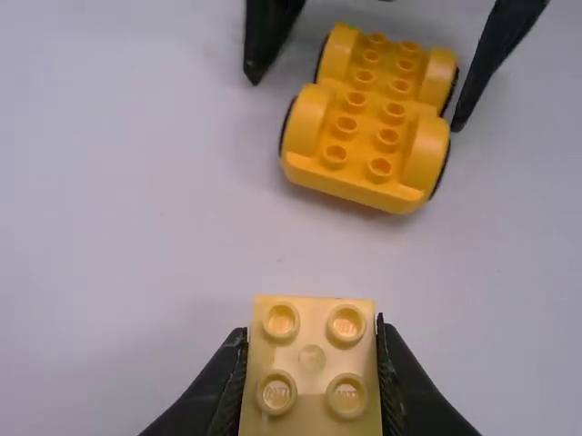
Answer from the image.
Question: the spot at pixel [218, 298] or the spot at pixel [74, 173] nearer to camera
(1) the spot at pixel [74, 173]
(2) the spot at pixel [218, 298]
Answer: (2)

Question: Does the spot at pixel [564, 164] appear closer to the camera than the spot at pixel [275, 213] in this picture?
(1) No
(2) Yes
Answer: (1)

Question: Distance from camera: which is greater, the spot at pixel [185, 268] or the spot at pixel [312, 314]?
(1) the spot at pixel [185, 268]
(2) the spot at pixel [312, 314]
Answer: (1)

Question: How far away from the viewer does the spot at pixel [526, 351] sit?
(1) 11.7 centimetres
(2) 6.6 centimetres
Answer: (1)

